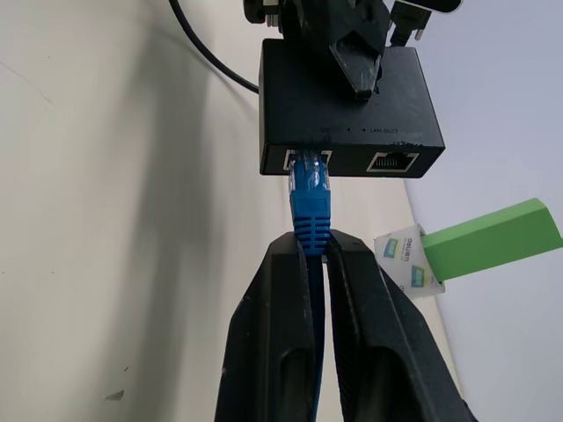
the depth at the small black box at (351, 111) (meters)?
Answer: 0.108
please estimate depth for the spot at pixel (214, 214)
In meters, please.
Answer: 0.199
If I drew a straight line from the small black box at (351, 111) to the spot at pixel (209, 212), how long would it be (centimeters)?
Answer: 11.2
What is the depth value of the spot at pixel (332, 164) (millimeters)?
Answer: 110
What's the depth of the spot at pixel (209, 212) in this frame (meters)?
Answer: 0.197
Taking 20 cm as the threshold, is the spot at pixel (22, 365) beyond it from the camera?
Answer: no
